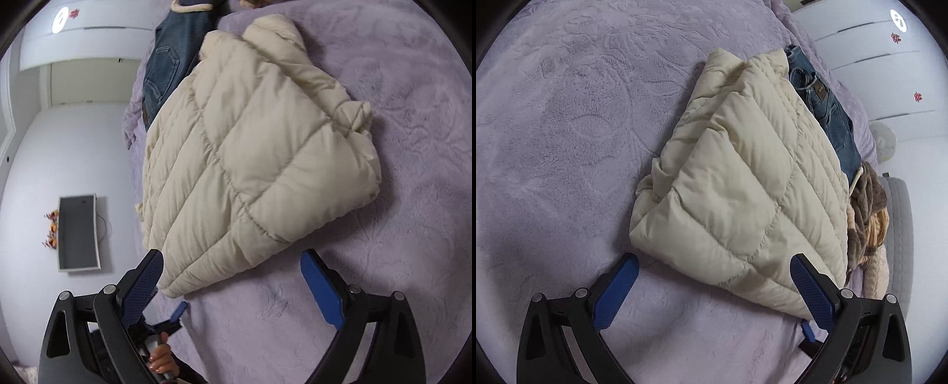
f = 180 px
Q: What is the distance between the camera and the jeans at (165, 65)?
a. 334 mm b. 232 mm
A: a
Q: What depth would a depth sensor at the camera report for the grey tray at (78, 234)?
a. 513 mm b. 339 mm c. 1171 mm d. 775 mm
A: c
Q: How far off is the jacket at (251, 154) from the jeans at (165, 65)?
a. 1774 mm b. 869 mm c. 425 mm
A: c
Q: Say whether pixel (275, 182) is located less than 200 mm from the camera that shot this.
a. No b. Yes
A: b
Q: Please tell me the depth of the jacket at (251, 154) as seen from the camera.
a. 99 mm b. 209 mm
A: a
